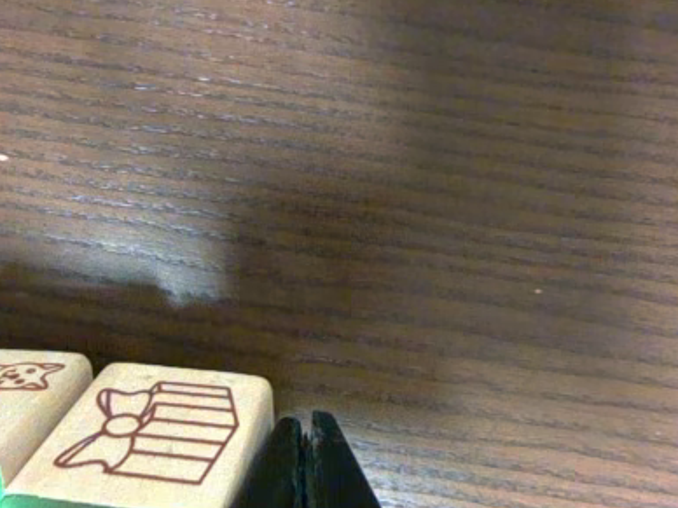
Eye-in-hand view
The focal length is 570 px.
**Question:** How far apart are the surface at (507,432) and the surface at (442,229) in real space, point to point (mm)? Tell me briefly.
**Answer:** 42 millimeters

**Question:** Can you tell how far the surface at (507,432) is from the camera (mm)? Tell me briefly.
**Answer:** Estimated at 114 millimeters.

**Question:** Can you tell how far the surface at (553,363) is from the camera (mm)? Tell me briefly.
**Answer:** That's 113 millimeters.

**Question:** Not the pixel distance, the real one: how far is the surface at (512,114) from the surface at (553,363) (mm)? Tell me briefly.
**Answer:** About 49 millimeters apart.

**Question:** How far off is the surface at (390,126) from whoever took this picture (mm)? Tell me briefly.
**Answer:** Looks like 108 millimeters.

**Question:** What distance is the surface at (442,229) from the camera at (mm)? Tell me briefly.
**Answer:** It's about 110 millimeters away.

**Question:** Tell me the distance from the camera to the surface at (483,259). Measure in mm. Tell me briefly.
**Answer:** 111 millimeters, roughly.

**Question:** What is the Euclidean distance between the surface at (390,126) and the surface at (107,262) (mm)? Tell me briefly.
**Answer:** The distance is about 60 millimeters.

